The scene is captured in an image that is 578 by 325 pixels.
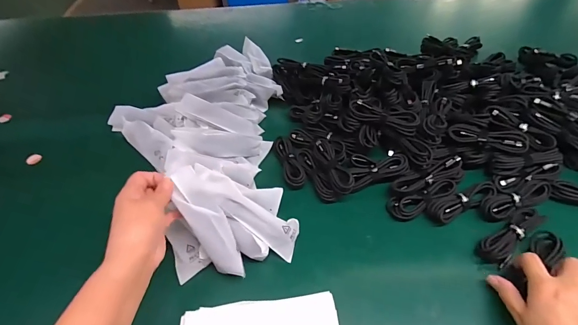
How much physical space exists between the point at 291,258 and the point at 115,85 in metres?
1.235

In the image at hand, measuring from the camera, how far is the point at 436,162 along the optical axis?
49.7cm

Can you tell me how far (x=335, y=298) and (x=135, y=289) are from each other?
0.235m

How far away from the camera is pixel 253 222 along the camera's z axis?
17.00 inches

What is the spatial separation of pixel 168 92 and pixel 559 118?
27.43 inches

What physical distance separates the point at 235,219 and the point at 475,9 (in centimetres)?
214.9

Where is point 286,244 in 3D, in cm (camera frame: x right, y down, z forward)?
(-0.4, 11.1, 43.5)

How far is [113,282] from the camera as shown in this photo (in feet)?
0.976

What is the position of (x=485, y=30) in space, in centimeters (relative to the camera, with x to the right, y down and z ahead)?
(120.8, -81.2, 196.7)

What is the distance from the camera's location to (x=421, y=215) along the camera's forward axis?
47.1 centimetres

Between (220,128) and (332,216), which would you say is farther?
(220,128)

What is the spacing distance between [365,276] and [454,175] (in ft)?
0.705

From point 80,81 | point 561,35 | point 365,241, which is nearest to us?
point 365,241

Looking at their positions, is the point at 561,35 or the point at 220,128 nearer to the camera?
the point at 220,128

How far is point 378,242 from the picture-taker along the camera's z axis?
44.4 centimetres

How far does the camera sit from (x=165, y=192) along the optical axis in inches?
15.10

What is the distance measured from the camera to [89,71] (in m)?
1.261

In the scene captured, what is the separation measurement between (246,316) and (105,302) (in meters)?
0.160

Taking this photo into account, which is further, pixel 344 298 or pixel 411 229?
pixel 411 229

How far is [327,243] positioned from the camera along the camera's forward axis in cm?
45.4

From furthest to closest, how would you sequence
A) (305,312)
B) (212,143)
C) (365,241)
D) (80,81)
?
(80,81) > (212,143) > (365,241) > (305,312)

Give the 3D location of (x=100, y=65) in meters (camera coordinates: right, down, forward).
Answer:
(-0.752, -0.387, 1.275)

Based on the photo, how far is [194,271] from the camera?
1.377 ft
